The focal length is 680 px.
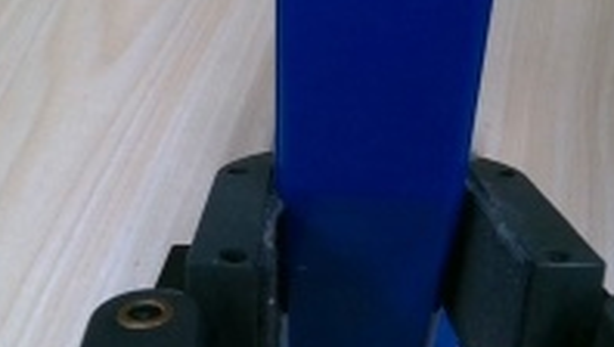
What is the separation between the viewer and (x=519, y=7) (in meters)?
0.239

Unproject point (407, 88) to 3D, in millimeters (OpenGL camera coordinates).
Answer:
(12, 10, -79)

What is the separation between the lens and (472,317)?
8.8cm

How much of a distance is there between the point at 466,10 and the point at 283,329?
0.172 ft

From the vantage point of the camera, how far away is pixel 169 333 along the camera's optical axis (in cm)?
6.7

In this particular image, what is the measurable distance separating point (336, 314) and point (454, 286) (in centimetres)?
1.7

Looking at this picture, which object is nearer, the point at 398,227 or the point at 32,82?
the point at 398,227

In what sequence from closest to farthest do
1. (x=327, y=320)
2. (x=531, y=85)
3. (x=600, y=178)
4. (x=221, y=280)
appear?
(x=221, y=280) → (x=327, y=320) → (x=600, y=178) → (x=531, y=85)

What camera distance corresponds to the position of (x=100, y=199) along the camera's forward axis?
202 mm

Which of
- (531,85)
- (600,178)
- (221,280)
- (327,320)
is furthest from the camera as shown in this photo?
(531,85)

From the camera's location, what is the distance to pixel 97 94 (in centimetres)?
22.6

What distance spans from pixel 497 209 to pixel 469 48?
0.068 ft

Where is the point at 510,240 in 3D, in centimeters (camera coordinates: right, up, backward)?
(2.4, -0.8, -7.7)

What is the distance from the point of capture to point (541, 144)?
0.673 ft

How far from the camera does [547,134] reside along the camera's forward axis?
207mm

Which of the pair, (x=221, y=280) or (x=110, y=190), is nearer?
(x=221, y=280)

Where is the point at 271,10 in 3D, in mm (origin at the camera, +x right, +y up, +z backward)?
(-13, 58, -245)

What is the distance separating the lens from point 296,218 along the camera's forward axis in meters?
0.089

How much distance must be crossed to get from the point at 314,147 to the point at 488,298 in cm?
2.9

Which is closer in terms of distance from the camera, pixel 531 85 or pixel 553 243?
pixel 553 243

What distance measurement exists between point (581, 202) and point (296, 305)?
0.414ft

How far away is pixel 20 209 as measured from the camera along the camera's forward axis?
0.664 ft
